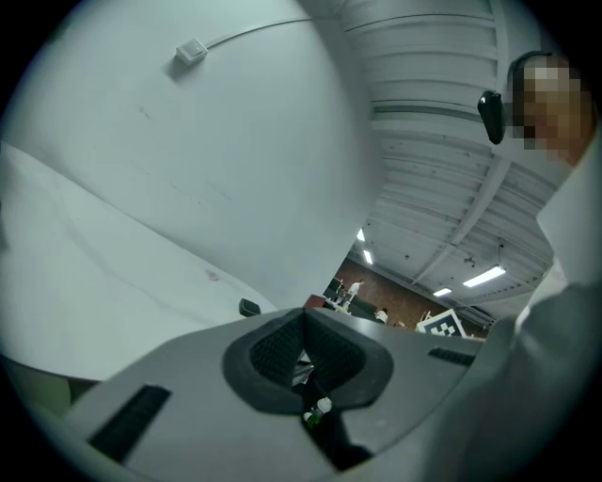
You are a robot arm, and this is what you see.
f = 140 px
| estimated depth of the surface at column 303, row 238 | 98.6 cm |
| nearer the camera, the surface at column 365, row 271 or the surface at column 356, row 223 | the surface at column 356, row 223 |
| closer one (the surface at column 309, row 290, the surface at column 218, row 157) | the surface at column 218, row 157 |
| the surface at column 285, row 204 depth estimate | 77.7 cm |
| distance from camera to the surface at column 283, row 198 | 75.0 cm |
